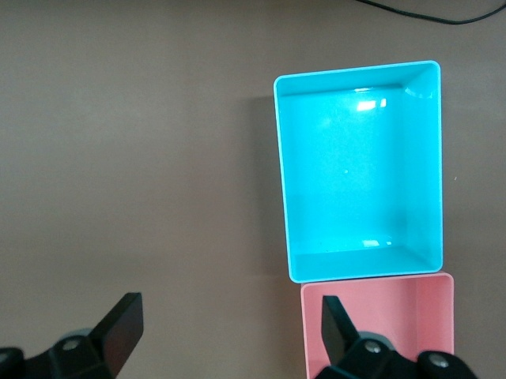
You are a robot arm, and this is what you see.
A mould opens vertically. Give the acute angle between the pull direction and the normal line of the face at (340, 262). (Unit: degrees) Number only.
88
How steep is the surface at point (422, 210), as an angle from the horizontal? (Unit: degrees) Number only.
87
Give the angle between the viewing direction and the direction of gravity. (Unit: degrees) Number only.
8
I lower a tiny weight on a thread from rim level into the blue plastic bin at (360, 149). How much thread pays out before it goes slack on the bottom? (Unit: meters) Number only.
0.099
